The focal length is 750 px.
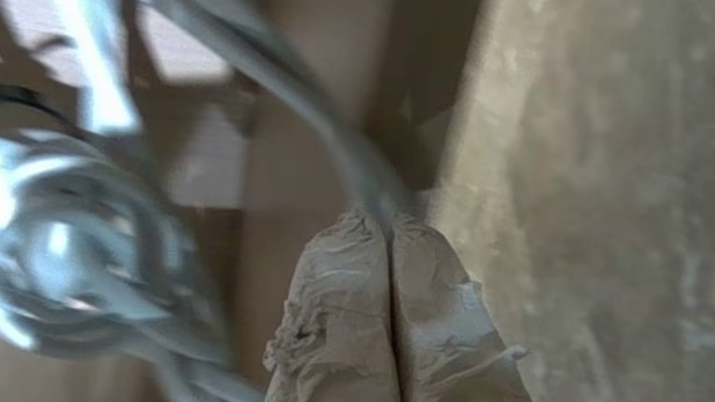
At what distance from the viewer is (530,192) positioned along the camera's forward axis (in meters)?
0.33

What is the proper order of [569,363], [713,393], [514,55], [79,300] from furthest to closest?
[514,55] > [569,363] > [713,393] > [79,300]

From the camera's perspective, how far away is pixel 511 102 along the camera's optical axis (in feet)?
1.15

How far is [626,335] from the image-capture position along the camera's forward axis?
10.24 inches

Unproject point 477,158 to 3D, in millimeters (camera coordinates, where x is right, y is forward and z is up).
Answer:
(59, 379, 20)

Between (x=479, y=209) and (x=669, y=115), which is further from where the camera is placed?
(x=479, y=209)

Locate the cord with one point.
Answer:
[73, 248]

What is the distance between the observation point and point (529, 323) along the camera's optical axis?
32.0 centimetres

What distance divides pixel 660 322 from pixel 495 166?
132 millimetres

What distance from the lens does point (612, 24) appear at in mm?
282

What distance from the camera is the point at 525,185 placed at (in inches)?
13.11

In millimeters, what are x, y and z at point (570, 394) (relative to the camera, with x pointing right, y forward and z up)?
(83, 288, -75)

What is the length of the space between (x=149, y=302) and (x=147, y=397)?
0.11 metres

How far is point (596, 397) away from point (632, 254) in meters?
0.06

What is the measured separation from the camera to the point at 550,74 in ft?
1.06

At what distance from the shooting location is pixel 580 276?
0.946 ft

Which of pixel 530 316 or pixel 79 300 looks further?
pixel 530 316

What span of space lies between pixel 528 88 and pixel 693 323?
0.14 metres
